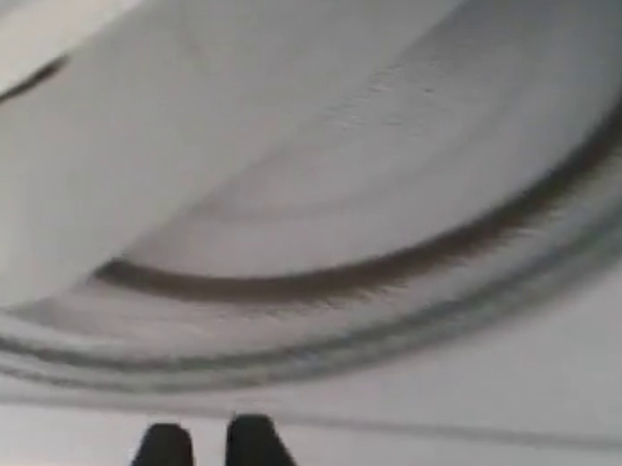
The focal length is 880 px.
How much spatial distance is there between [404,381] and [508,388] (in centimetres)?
1.8

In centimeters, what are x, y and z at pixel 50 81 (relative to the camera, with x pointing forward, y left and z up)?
(13.5, 4.1, 2.4)

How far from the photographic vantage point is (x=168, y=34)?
0.476 feet

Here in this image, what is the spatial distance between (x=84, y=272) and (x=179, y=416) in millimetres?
34

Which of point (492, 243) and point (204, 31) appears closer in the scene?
point (204, 31)

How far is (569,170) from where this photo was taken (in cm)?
18.8

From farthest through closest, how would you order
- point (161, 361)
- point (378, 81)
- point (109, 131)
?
point (378, 81), point (161, 361), point (109, 131)

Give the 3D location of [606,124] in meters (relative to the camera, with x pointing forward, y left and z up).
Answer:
(0.192, -0.060, 0.022)

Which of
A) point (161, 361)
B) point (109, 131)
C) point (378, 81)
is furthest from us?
point (378, 81)

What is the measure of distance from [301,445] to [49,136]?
7.1 centimetres

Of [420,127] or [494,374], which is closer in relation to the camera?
[494,374]

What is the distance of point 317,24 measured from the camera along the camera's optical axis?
0.169 m

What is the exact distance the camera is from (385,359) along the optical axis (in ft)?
0.562

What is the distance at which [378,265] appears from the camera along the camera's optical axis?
18.2cm

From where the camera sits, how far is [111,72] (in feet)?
0.463

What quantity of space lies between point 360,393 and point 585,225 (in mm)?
56

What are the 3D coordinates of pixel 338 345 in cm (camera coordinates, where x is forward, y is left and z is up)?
(17.4, -0.5, -2.2)

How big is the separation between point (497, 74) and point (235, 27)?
0.073 meters

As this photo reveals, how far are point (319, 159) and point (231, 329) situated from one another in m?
0.045

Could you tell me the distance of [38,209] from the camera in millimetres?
152

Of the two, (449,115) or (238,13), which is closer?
(238,13)

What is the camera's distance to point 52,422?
6.77 inches

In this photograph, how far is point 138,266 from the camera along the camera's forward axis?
7.45 inches
